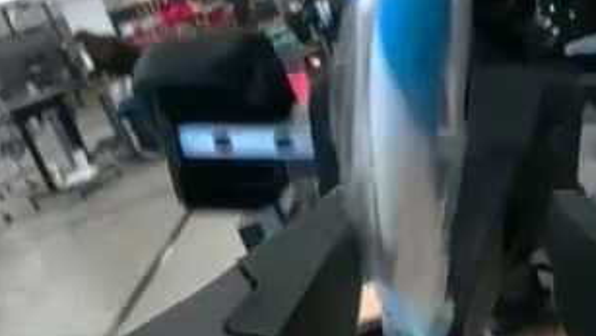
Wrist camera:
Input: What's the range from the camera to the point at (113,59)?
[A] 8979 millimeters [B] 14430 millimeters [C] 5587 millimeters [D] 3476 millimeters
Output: C
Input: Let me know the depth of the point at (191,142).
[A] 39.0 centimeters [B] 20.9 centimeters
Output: B
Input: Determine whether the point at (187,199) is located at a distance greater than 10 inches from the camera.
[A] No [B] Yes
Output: A
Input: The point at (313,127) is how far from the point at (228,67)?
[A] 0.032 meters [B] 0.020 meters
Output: A
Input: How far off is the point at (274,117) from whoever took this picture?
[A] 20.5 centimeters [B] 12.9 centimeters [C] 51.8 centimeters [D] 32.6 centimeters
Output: A
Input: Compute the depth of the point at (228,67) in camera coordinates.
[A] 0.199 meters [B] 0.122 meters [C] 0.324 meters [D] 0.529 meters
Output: A
